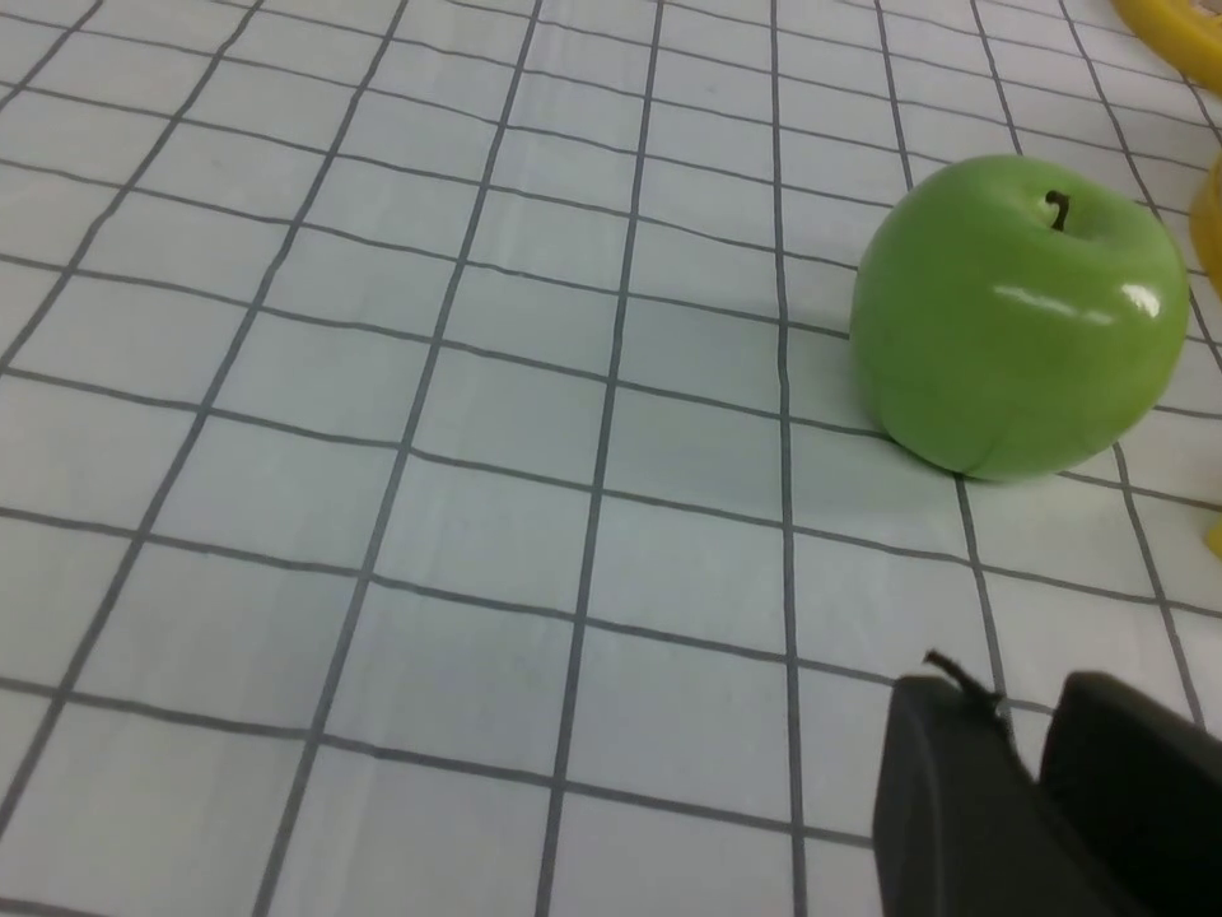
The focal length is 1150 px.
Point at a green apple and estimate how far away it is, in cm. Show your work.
Location: (1018, 297)
Opposite edges: (867, 249), (1158, 395)
Size in pixels = sqrt((1158 - 867)^2 + (395 - 249)^2) = 326 px
Actual size: about 7.6 cm
Distance from the camera = focal length * actual size / size in pixels = 1150 * 7.6 / 326 = 26.8 cm
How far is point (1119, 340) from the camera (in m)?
0.260
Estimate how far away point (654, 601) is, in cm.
25.6
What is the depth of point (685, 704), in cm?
23.9
